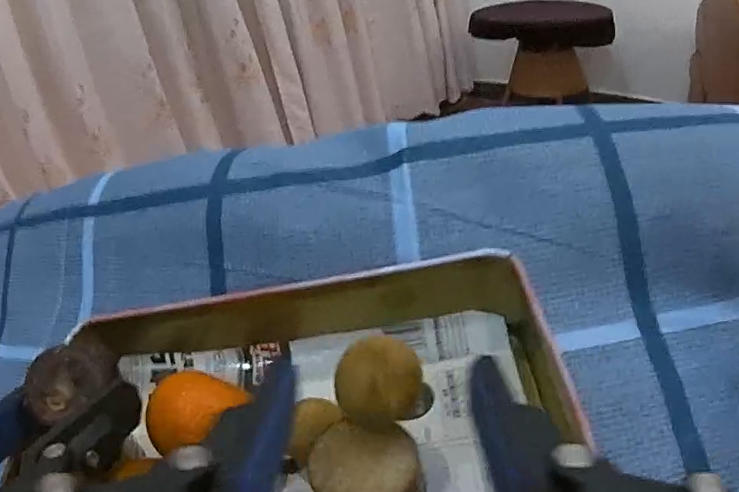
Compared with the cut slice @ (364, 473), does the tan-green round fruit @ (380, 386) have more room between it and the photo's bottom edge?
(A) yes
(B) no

A

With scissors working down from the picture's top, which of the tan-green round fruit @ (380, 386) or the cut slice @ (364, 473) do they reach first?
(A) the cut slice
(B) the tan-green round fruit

B

